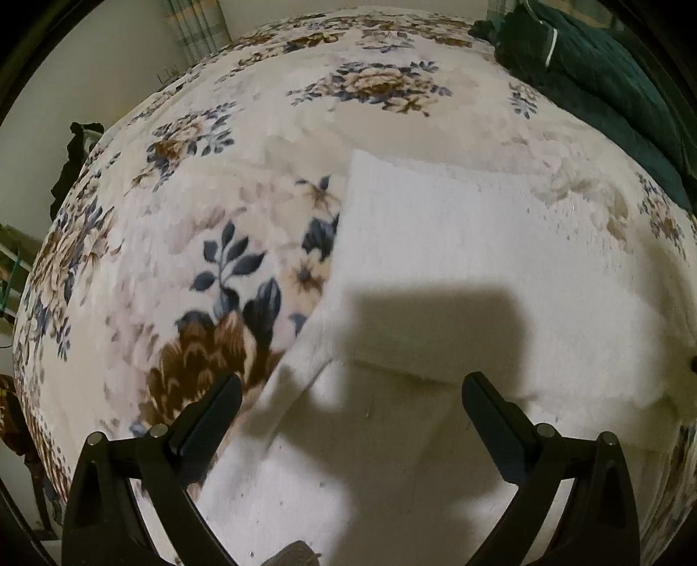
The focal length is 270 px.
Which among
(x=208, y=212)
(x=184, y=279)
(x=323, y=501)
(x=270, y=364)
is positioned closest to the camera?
(x=323, y=501)

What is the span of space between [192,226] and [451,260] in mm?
228

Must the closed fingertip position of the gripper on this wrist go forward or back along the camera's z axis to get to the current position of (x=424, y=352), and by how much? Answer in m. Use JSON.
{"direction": "forward", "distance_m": 0.029}

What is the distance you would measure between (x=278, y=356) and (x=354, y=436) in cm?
7.0

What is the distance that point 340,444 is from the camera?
143mm

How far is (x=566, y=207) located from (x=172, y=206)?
41.3cm

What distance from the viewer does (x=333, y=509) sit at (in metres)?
0.122

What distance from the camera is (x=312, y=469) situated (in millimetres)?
135

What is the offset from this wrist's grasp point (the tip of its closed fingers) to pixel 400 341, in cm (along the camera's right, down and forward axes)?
(3.1, -0.6, 3.3)

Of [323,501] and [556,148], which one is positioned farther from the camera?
[556,148]

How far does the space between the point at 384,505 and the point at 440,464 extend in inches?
1.70

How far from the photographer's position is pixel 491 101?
28.2 cm

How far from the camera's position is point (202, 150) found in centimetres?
26.7

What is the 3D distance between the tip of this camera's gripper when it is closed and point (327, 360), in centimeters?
3.4

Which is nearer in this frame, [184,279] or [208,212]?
[184,279]

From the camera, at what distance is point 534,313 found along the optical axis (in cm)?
16.1

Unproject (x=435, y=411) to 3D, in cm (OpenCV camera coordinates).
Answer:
(5.1, 7.0, 14.6)

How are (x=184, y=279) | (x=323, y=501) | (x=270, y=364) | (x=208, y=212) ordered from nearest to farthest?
(x=323, y=501)
(x=270, y=364)
(x=184, y=279)
(x=208, y=212)

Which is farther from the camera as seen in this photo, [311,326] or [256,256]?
[256,256]

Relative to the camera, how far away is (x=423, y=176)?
0.214m

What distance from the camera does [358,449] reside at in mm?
141

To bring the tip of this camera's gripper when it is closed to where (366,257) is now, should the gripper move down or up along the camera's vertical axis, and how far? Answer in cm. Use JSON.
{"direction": "up", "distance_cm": 6.1}

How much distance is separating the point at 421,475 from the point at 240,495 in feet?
0.375

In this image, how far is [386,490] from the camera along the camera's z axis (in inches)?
5.08

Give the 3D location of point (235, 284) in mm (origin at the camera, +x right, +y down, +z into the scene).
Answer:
(-87, -9, 189)

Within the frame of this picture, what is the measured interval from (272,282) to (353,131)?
0.630 feet

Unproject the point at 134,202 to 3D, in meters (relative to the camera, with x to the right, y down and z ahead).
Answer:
(-0.283, -0.122, 0.249)
